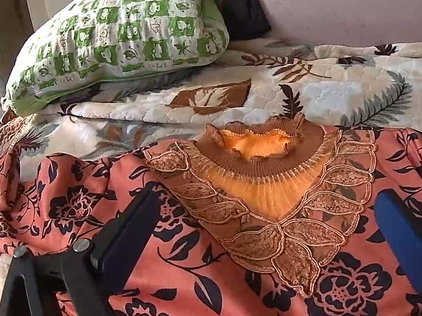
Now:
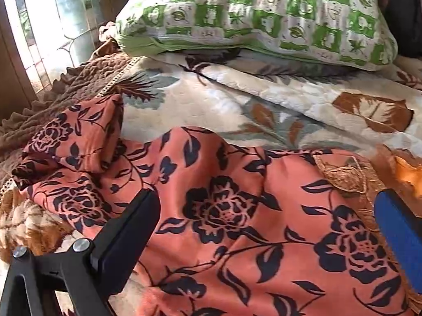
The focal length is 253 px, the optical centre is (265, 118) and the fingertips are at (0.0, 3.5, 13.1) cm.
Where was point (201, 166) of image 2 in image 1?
[59, 180]
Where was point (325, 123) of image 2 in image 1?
[162, 122]
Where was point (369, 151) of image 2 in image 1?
[201, 133]
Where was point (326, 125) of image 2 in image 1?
[163, 123]
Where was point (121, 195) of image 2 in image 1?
[23, 221]
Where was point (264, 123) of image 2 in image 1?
[114, 138]
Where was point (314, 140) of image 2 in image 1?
[153, 139]
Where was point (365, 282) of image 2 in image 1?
[166, 240]
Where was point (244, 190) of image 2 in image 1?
[91, 191]
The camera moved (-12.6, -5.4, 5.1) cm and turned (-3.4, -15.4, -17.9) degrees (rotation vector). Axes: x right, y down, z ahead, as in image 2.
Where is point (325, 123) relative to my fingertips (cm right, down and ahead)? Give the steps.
Match in image 1: (162, 122)
Lens distortion: too large to triangulate
Depth ≈ 33.4 cm
Right of the camera ≈ 8.1 cm
Down from the camera ≈ 0.7 cm
From the fingertips = (right, down, depth) - fingertips = (8.1, 0.7, 33.4) - (0.0, 3.5, 13.1) = (8.1, -2.8, 20.3) cm
Between the fingers? no
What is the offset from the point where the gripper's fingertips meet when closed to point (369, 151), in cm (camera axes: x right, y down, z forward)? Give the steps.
Match in image 1: (201, 133)
Lens distortion: too large to triangulate
Depth ≈ 29.8 cm
Right of the camera ≈ 13.1 cm
Down from the camera ≈ 4.2 cm
From the fingertips = (right, down, depth) - fingertips = (13.1, 4.2, 29.8) - (0.0, 3.5, 13.1) = (13.1, 0.7, 16.7) cm
Between the fingers? no
